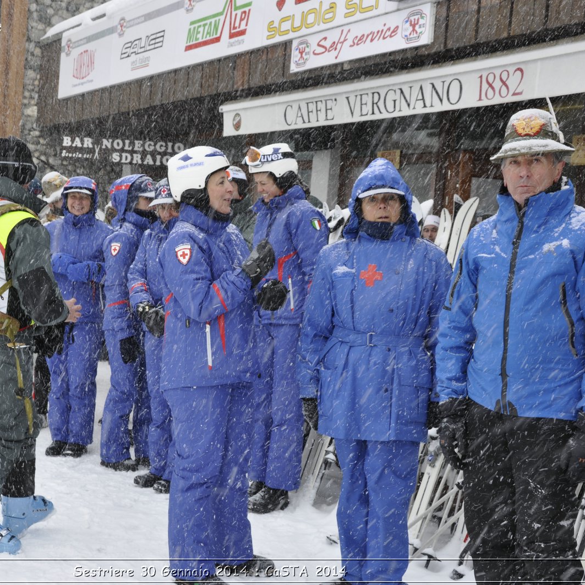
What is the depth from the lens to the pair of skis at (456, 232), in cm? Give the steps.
Edge pixels: (477, 197), (453, 267)
Physical span across the line of sight ≈ 42.5 cm
Apparent span = sqrt((477 - 453)^2 + (267 - 197)^2) = 74 px
Focal length ≈ 780 px
Distance from the camera = focal length * physical span / apparent span = 780 * 42.5 / 74 = 448.0 cm
